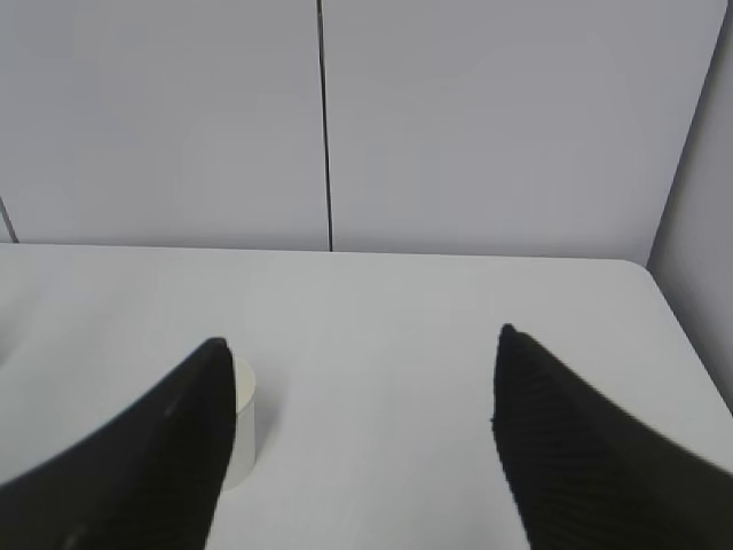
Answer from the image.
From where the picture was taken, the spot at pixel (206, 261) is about 674mm away.
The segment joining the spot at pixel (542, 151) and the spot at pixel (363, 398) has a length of 336mm.
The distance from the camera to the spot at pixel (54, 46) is 583mm.
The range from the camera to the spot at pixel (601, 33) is 553mm.
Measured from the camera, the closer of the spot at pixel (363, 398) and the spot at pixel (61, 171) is the spot at pixel (363, 398).
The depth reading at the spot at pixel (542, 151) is 627mm.
